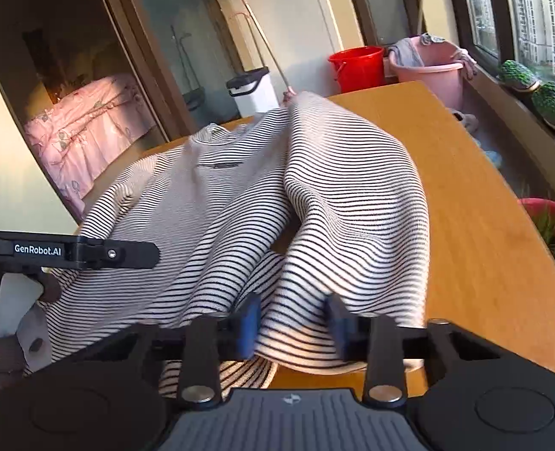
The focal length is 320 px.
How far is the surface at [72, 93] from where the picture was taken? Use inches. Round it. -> Approximately 54 inches
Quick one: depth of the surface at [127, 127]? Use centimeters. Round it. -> Approximately 175 centimeters
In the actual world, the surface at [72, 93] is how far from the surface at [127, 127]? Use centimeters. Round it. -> Approximately 45 centimeters
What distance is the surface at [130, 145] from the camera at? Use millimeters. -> Approximately 1801 millimeters
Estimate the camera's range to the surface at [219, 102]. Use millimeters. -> Approximately 2062 millimeters
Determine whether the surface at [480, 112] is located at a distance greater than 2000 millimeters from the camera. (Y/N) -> N
